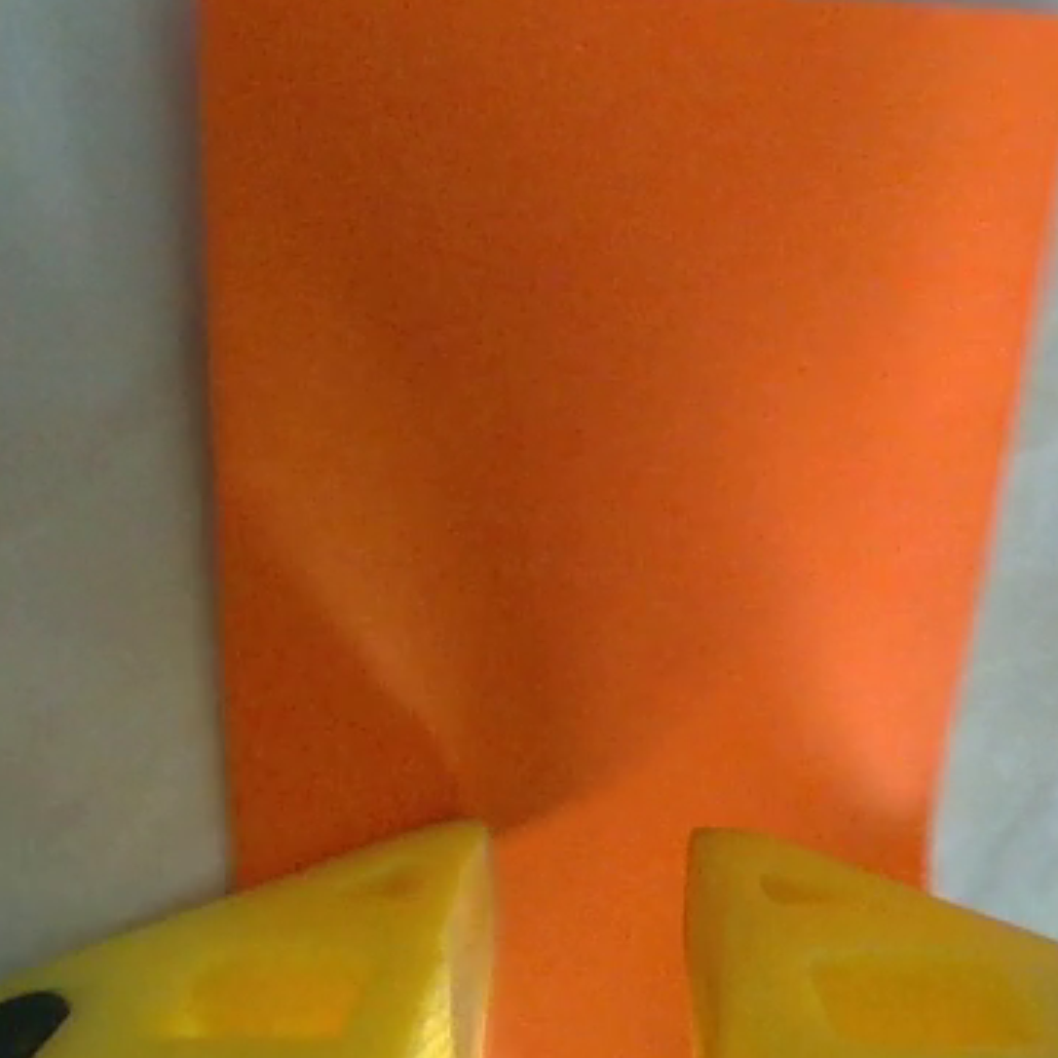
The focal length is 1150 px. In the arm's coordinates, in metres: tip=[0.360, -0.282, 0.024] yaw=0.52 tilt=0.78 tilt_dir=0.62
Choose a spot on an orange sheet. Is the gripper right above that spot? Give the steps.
Orange sheet: at (621, 293)
Where the gripper would land: (536, 843)
Offset right in the image: about 0.008 m
Offset up in the image: about 0.047 m
Image right, in the arm's axes = (cos(yaw), sin(yaw)) = (cos(0.52), sin(0.52)) = (0.868, 0.497)
Image up, in the arm's axes = (-sin(yaw), cos(yaw)) = (-0.497, 0.868)
Move = offset right * image right + offset up * image up = 0.008 * (0.868, 0.497) + 0.047 * (-0.497, 0.868) = (-0.016, 0.045) m
New position = tip + move = (0.360, -0.282) + (-0.016, 0.045) = (0.344, -0.237) m
Distance to move = sqrt((-0.016)^2 + 0.045^2) = 0.048 m
Lined up (within 0.02 m)? 0.048 >= 0.02, so no
